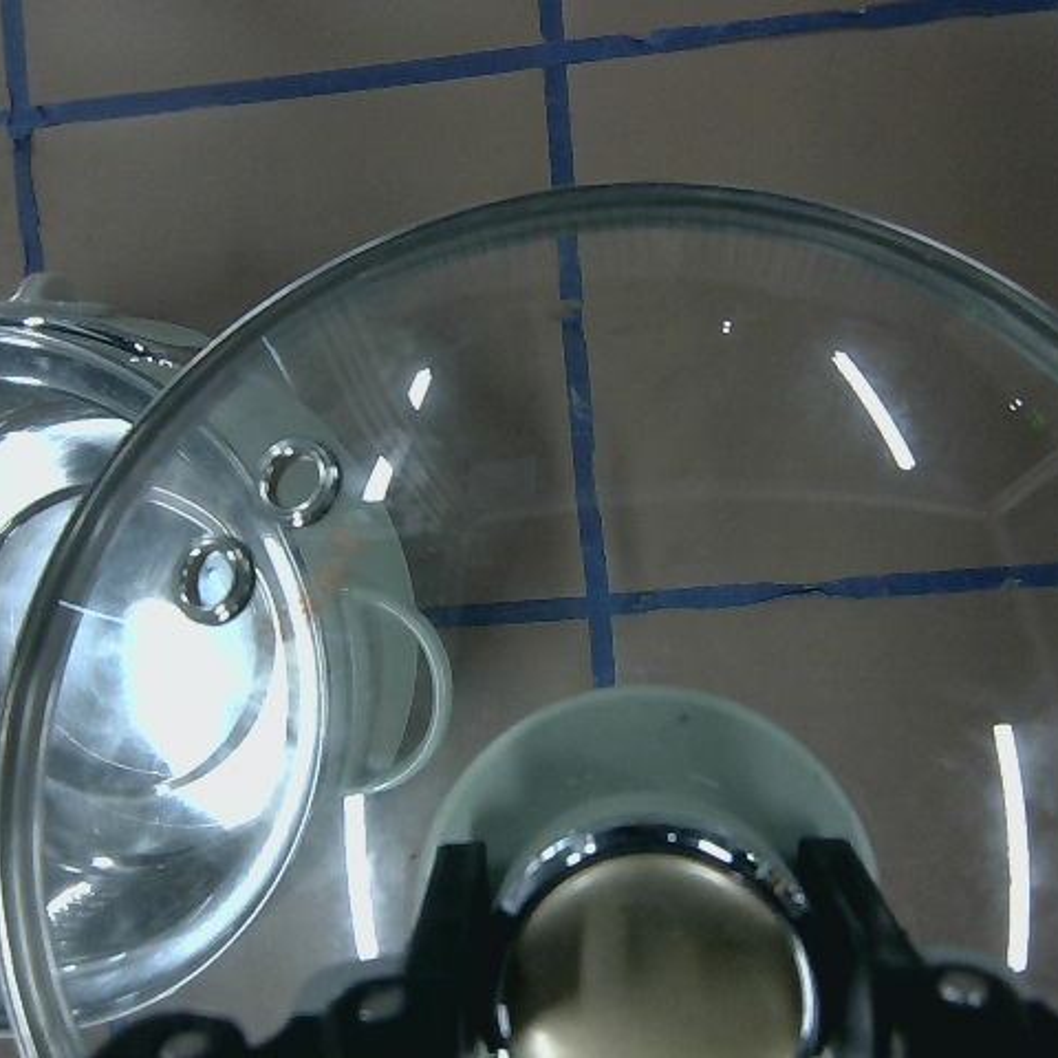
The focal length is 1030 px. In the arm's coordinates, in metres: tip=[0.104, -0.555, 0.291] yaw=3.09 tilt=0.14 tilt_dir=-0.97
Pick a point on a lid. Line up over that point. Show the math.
Lid: at (743, 463)
Spot straight below the gripper: (639, 898)
Error right in the image ≈ 0.042 m
Error up in the image ≈ 0.083 m
Image right, in the arm's axes = (cos(yaw), sin(yaw)) = (cos(3.09), sin(3.09)) = (-0.999, 0.052)
Image up, in the arm's axes = (-sin(yaw), cos(yaw)) = (-0.052, -0.999)
Move = error right × image right + error up × image up = 0.042 × (-0.999, 0.052) + 0.083 × (-0.052, -0.999) = (-0.046, -0.081) m
Goal = tip + move = (0.104, -0.555) + (-0.046, -0.081) = (0.058, -0.636) m
Length of the move = √((-0.046)² + (-0.081)²) = 0.093 m
Lined up to begin with (within 0.02 m)? 0.093 ≥ 0.02, so no
